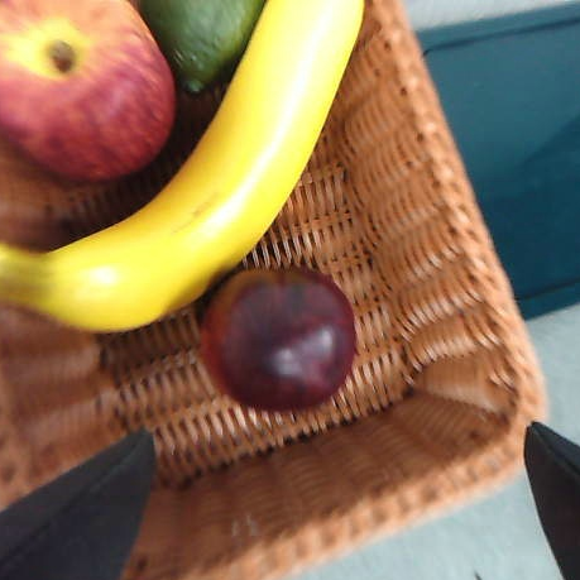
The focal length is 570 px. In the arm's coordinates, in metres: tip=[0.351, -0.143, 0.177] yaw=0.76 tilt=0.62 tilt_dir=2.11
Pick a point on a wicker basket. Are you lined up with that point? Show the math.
Wicker basket: pixel (458, 265)
Going straight down, the gripper lands at: (297, 445)
Gap right in the picture: about 0.062 m
Gap up in the picture: about 0.071 m
Picture right, in the arm's axes = (cos(yaw), sin(yaw)) = (cos(0.76), sin(0.76)) = (0.725, 0.689)
Picture up, in the arm's axes = (-sin(yaw), cos(yaw)) = (-0.689, 0.725)
Move = gap right * picture right + gap up * picture up = 0.062 * (0.725, 0.689) + 0.071 * (-0.689, 0.725) = (-0.004, 0.094) m
Target = tip + move = (0.351, -0.143) + (-0.004, 0.094) = (0.347, -0.049) m
Distance to move = sqrt((-0.004)^2 + 0.094^2) = 0.094 m
Lined up (within 0.02 m)? 0.094 >= 0.02, so no
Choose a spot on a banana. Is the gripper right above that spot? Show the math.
Banana: pixel (201, 188)
Going straight down, the gripper lands at: (297, 445)
Gap right in the picture: about -0.042 m
Gap up in the picture: about 0.099 m
Picture right, in the arm's axes = (cos(yaw), sin(yaw)) = (cos(0.76), sin(0.76)) = (0.725, 0.689)
Picture up, in the arm's axes = (-sin(yaw), cos(yaw)) = (-0.689, 0.725)
Move = gap right * picture right + gap up * picture up = -0.042 * (0.725, 0.689) + 0.099 * (-0.689, 0.725) = (-0.099, 0.043) m
Target = tip + move = (0.351, -0.143) + (-0.099, 0.043) = (0.252, -0.100) m
Distance to move = sqrt((-0.099)^2 + 0.043^2) = 0.108 m
Lined up (within 0.02 m)? 0.108 >= 0.02, so no
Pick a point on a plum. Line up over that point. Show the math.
Plum: pixel (278, 338)
Going straight down, the gripper lands at: (297, 445)
Gap right in the picture: about -0.012 m
Gap up in the picture: about 0.037 m
Picture right, in the arm's axes = (cos(yaw), sin(yaw)) = (cos(0.76), sin(0.76)) = (0.725, 0.689)
Picture up, in the arm's axes = (-sin(yaw), cos(yaw)) = (-0.689, 0.725)
Move = gap right * picture right + gap up * picture up = -0.012 * (0.725, 0.689) + 0.037 * (-0.689, 0.725) = (-0.034, 0.019) m
Target = tip + move = (0.351, -0.143) + (-0.034, 0.019) = (0.317, -0.124) m
Distance to move = sqrt((-0.034)^2 + 0.019^2) = 0.039 m
Lined up already (within 0.02 m)? 0.039 >= 0.02, so no
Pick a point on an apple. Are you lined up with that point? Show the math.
Apple: pixel (70, 84)
Going straight down, the gripper lands at: (297, 445)
Gap right in the picture: about -0.085 m
Gap up in the picture: about 0.124 m
Picture right, in the arm's axes = (cos(yaw), sin(yaw)) = (cos(0.76), sin(0.76)) = (0.725, 0.689)
Picture up, in the arm's axes = (-sin(yaw), cos(yaw)) = (-0.689, 0.725)
Move = gap right * picture right + gap up * picture up = -0.085 * (0.725, 0.689) + 0.124 * (-0.689, 0.725) = (-0.147, 0.031) m
Target = tip + move = (0.351, -0.143) + (-0.147, 0.031) = (0.204, -0.112) m
Distance to move = sqrt((-0.147)^2 + 0.031^2) = 0.150 m
Lined up (within 0.02 m)? 0.150 >= 0.02, so no
